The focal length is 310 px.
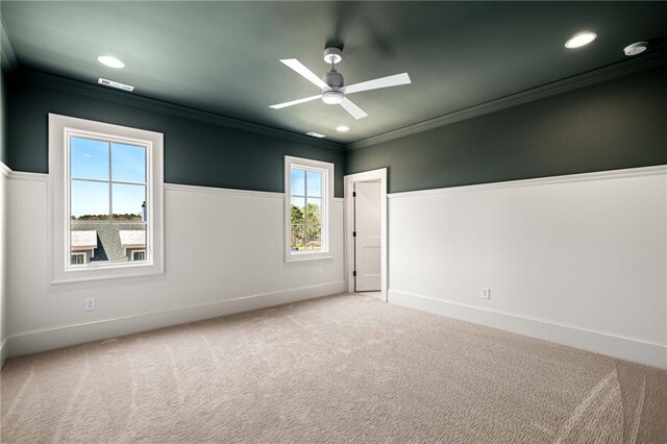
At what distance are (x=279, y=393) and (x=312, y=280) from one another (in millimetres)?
2894

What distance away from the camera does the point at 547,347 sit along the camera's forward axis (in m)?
3.08

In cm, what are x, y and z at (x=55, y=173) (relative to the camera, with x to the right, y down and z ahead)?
(-277, -48, 305)

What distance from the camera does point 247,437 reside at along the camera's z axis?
1.80 meters

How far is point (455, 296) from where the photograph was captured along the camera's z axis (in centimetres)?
407

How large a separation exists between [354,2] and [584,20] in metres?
1.69

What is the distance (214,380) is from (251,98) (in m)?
2.91

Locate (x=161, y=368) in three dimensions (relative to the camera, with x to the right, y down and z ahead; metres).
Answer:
(-1.50, 1.27, 2.65)

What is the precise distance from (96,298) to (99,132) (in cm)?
178

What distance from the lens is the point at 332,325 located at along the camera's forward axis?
3736 mm

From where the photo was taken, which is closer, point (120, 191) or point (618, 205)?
point (618, 205)

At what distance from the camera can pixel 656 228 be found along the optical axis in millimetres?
2693

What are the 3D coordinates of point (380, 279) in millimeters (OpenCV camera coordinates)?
(845, 1031, 5445)

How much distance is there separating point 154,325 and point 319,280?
2492 millimetres

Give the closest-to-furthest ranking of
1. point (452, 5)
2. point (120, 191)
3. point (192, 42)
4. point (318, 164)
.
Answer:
point (452, 5)
point (192, 42)
point (120, 191)
point (318, 164)

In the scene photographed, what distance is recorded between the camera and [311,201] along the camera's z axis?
17.4ft

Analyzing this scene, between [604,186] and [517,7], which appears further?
[604,186]

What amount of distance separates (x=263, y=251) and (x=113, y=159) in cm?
214

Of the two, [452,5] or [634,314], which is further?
[634,314]

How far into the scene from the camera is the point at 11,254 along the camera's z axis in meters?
2.84

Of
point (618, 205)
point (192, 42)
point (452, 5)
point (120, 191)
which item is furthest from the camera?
point (120, 191)

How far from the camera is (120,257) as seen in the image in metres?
3.49

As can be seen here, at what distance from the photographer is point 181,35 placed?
7.76 feet
